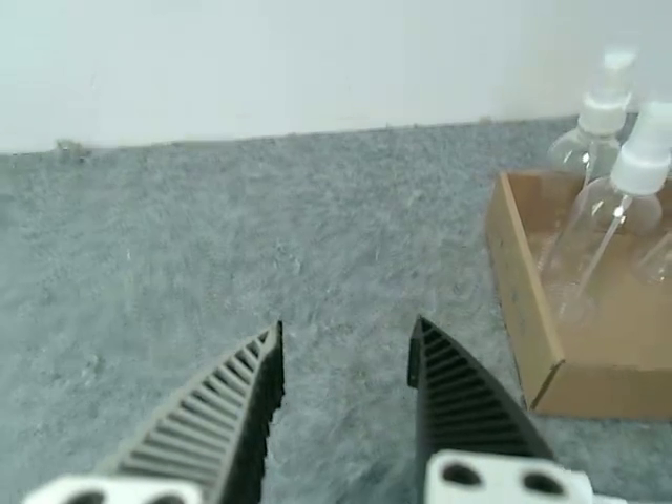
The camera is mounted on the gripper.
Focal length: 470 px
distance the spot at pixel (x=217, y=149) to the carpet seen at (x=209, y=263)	0.18m
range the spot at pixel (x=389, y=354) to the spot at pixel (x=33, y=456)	0.22m
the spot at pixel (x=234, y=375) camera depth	0.10m
